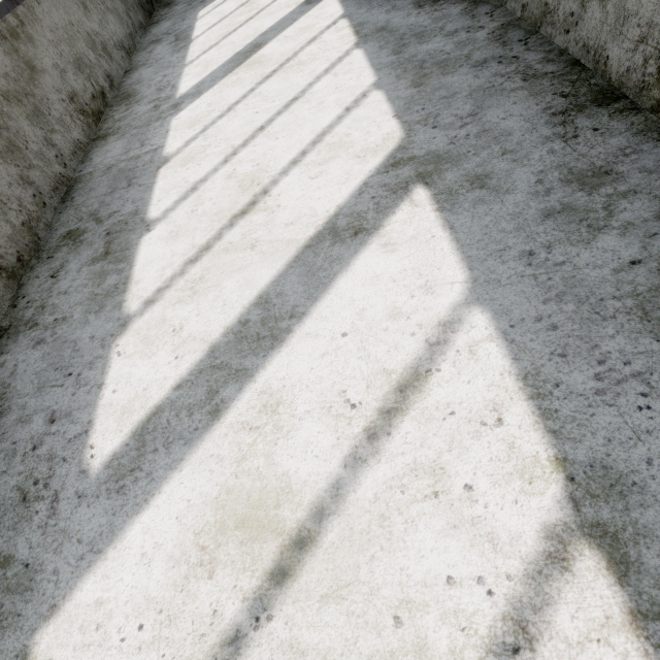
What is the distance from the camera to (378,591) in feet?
2.80

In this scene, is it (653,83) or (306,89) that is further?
(306,89)

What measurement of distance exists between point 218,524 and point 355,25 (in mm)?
3647

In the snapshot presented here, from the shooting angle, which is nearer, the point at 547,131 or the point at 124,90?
the point at 547,131

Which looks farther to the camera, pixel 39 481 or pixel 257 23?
pixel 257 23

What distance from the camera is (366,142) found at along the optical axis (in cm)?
187

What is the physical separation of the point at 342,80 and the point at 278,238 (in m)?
1.50

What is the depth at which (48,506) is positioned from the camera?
121cm

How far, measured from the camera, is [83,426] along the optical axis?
1.36 m

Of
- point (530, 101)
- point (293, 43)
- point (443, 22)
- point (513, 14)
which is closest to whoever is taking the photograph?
point (530, 101)

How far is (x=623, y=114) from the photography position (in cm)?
149

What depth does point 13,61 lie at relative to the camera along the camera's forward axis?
238 centimetres

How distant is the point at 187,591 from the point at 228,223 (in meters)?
1.60

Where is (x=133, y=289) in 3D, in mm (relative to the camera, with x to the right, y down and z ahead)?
(-1029, -213, 1729)

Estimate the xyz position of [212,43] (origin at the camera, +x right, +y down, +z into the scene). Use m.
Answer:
(-1.23, -3.00, 3.46)

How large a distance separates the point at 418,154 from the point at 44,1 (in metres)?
3.62

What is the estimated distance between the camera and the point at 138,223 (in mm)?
2041

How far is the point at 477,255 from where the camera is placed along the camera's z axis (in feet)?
4.26

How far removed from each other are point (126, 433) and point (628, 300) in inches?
72.6

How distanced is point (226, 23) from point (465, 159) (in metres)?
3.82

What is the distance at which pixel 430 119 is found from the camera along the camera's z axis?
1.83 metres

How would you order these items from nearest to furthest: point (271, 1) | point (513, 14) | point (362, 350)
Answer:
1. point (362, 350)
2. point (513, 14)
3. point (271, 1)

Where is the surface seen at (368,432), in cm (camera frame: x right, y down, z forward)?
(12, 33, 106)
